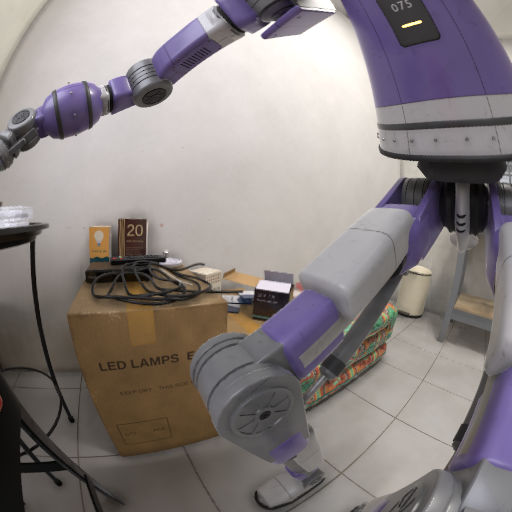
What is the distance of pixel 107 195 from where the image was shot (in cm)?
60.2

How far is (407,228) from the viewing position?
22.4cm

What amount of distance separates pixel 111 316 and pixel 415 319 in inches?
71.81

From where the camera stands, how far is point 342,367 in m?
0.241

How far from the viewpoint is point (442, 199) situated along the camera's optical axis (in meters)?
0.258

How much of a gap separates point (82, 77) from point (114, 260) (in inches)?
27.20

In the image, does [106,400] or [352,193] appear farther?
[352,193]

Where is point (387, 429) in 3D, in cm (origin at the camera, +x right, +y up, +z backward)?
(42.1, -55.5, -47.6)

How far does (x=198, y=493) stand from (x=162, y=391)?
28.1 cm

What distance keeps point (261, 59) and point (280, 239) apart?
2.959 feet

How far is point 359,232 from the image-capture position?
23.5cm

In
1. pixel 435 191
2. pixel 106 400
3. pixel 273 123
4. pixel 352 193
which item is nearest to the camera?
pixel 435 191

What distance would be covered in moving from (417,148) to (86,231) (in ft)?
2.762

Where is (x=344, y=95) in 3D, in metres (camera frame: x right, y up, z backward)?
(0.578, 1.049, -1.123)

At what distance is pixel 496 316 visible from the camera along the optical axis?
0.312ft

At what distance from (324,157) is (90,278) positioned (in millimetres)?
1166

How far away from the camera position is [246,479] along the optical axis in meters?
0.349

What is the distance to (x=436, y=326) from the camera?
119.8 centimetres

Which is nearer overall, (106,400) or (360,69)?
(106,400)

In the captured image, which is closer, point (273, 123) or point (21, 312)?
point (21, 312)

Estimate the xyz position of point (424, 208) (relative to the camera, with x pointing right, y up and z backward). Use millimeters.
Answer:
(227, 64, -238)

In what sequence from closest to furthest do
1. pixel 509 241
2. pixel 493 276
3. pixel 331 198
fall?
pixel 509 241 < pixel 493 276 < pixel 331 198

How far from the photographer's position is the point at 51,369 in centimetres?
35.2
